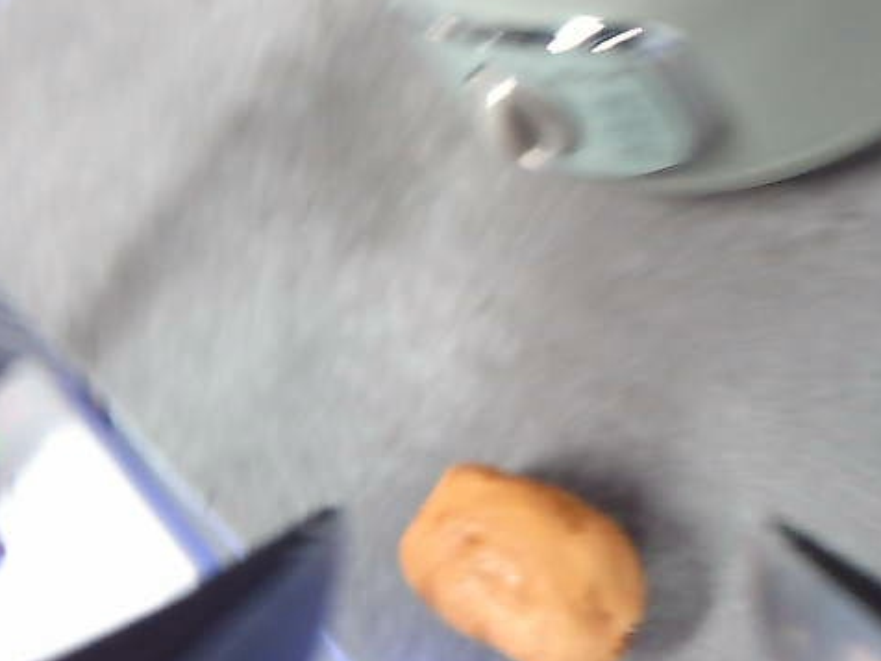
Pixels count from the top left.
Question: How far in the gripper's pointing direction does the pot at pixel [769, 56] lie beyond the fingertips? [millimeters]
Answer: 144mm

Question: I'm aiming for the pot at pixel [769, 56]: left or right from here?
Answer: Right

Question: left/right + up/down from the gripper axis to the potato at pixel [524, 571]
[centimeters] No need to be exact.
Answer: Left: 1cm, down: 9cm

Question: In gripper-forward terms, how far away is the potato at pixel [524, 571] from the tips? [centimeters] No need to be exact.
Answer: 11cm

